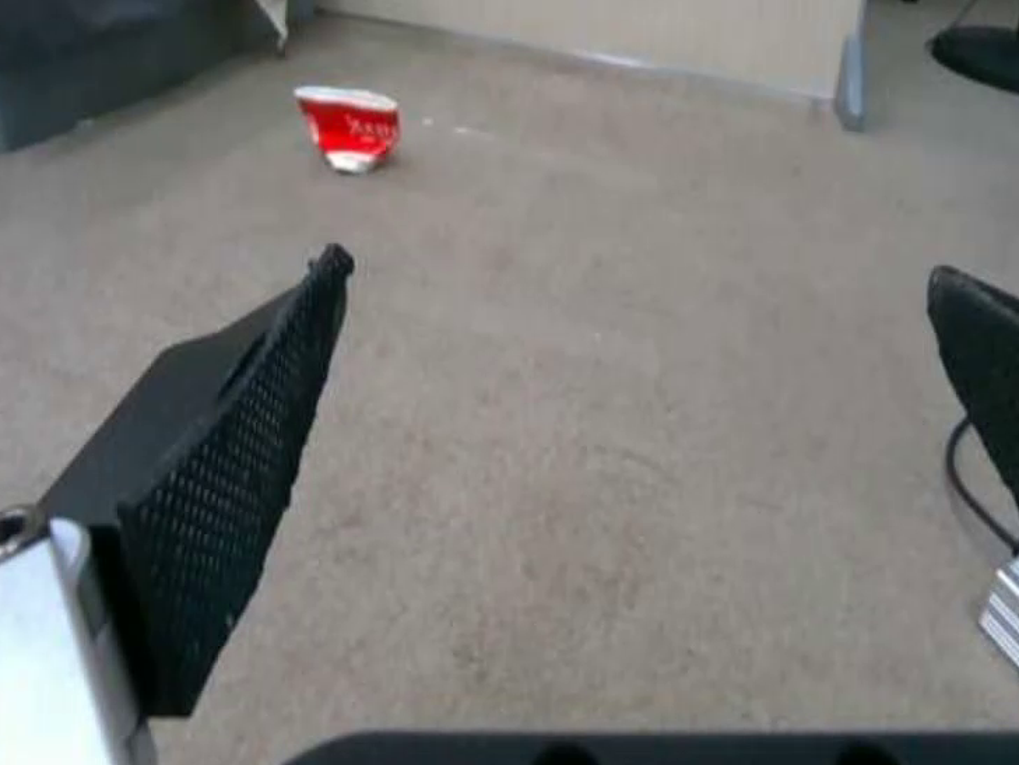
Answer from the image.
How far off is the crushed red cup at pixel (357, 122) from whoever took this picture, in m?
Roughly 0.973 m.

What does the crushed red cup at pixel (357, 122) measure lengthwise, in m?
Roughly 0.135 m.

